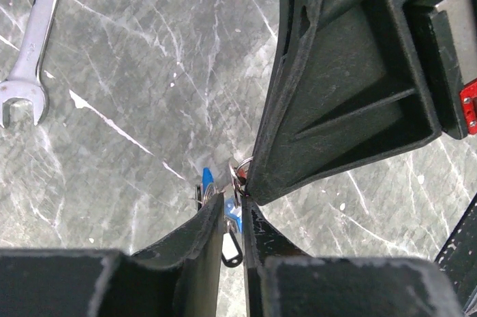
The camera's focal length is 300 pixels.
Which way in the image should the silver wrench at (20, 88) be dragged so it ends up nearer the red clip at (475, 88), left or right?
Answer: Right.
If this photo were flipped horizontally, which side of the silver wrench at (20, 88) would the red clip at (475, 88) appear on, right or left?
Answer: Left.
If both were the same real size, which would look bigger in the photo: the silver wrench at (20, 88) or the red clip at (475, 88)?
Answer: The red clip.
